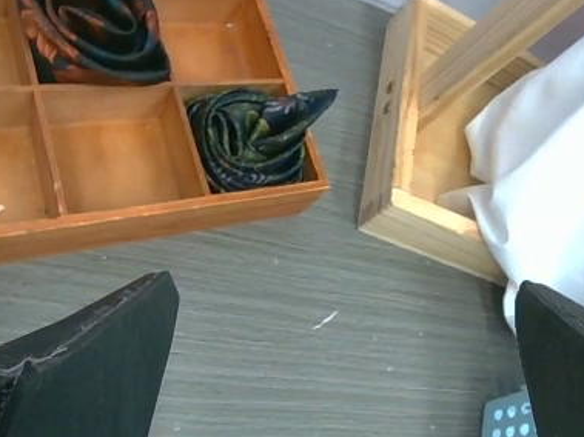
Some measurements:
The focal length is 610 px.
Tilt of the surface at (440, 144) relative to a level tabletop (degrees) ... 1
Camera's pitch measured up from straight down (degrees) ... 33
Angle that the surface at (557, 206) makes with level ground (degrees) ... 39
